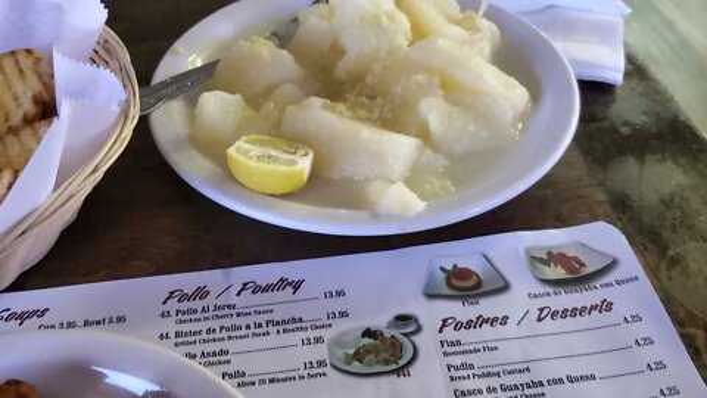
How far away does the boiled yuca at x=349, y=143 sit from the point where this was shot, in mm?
711 mm from the camera.

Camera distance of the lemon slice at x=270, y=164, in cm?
The lemon slice at x=270, y=164 sits about 68.7 cm away.

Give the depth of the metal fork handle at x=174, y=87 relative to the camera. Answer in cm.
Somewhere near 77.0 cm.

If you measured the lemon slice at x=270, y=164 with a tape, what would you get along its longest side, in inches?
My estimate is 1.9 in.

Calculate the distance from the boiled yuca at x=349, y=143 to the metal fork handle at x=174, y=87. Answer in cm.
That's roughly 13.1 cm.

